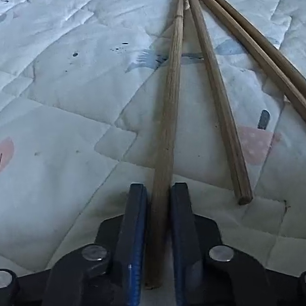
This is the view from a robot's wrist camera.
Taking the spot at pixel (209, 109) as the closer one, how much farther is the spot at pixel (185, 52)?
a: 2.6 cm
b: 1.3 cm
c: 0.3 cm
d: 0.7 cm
a
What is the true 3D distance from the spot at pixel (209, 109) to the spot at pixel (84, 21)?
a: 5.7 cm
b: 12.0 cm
b
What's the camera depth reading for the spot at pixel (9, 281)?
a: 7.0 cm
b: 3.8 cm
a
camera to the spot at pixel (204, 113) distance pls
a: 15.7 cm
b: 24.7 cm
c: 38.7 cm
a
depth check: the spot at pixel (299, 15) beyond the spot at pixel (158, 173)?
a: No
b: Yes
b
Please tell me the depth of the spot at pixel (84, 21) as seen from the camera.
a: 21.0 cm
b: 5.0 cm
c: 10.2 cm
a
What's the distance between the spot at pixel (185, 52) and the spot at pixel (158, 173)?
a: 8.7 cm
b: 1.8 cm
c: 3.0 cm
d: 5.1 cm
a
